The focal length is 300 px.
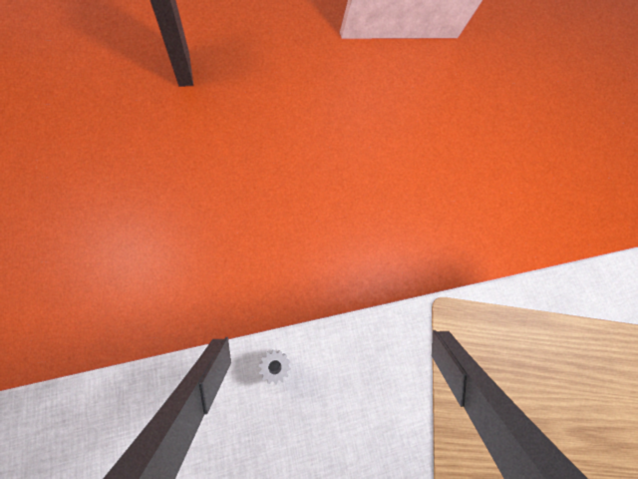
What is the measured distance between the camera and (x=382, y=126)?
1362 millimetres

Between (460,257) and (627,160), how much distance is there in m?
1.205

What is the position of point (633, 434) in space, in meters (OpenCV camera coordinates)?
(0.287, 0.178, 0.276)

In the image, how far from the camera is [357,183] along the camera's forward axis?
1.250 m

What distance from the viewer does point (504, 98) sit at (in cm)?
155.8

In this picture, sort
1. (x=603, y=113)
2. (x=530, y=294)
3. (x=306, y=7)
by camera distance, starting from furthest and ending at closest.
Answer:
(x=603, y=113) → (x=306, y=7) → (x=530, y=294)

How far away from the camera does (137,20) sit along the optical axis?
51.05 inches

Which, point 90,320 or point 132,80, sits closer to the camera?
point 90,320

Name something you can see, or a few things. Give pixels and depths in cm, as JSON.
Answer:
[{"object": "gear", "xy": [280, 372], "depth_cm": 22.1}]

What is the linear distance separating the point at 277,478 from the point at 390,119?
141.4 cm

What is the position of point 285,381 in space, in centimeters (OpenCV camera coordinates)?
(-2.6, 11.3, 24.0)

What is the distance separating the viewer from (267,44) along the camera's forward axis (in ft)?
4.544

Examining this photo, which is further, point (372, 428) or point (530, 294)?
point (530, 294)

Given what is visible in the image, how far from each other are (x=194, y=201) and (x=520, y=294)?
1055 mm

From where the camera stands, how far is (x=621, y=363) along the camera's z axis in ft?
0.970

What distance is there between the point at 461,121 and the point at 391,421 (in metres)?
1.540

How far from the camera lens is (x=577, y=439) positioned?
265 mm

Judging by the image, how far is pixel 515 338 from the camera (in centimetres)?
28.4
